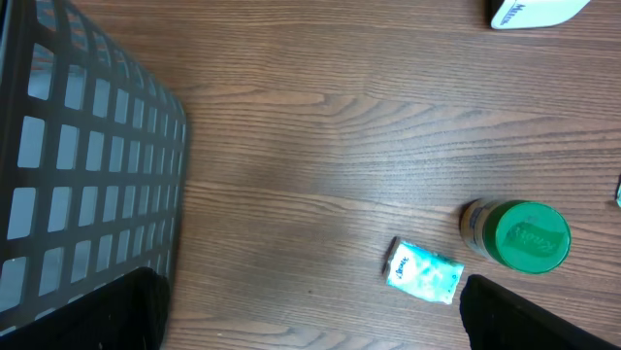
What width must the gripper clear to close on the teal packet near x=421, y=272?
1: 7.3 centimetres
2: 4.9 centimetres
3: 3.3 centimetres
2
The teal packet near x=421, y=272 — real length?
1: 4.4 centimetres
2: 7.6 centimetres
3: 22.6 centimetres
4: 13.1 centimetres
2
